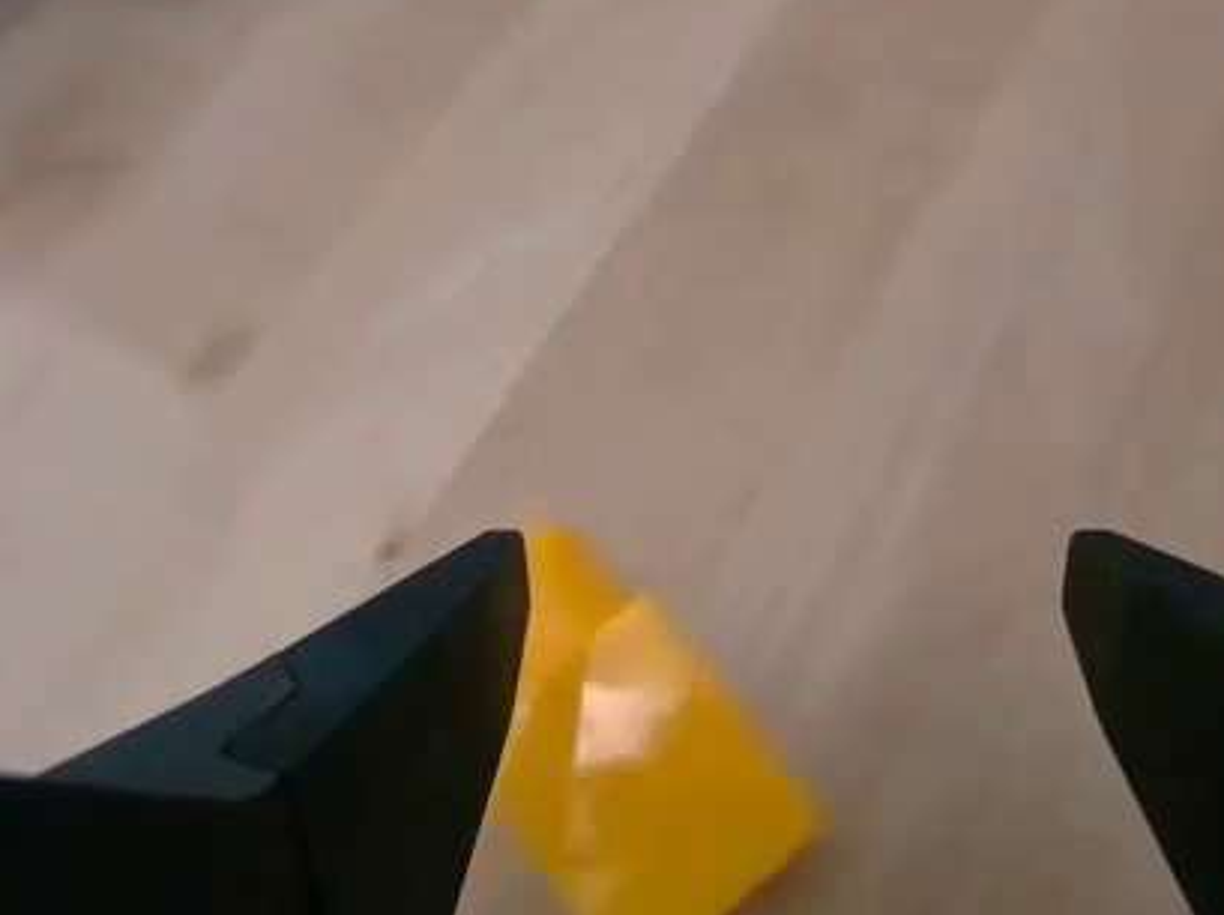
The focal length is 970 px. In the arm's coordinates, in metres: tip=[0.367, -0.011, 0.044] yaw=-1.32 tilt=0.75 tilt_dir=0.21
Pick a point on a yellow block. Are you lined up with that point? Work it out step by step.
Yellow block: pixel (629, 749)
Going straight down, the gripper lands at: (751, 658)
Gap right in the image ≈ -0.019 m
Gap up in the image ≈ -0.016 m
Image right, in the arm's axes = (cos(yaw), sin(yaw)) = (cos(-1.32), sin(-1.32)) = (0.248, -0.969)
Image up, in the arm's axes = (-sin(yaw), cos(yaw)) = (0.969, 0.248)
Move = gap right × image right + gap up × image up = -0.019 × (0.248, -0.969) + (-0.016) × (0.969, 0.248) = (-0.020, 0.014) m
Goal = tip + move = (0.367, -0.011) + (-0.020, 0.014) = (0.347, 0.003) m
Length of the move = √((-0.020)² + 0.014²) = 0.024 m
Lined up (within 0.02 m)? 0.024 ≥ 0.02, so no
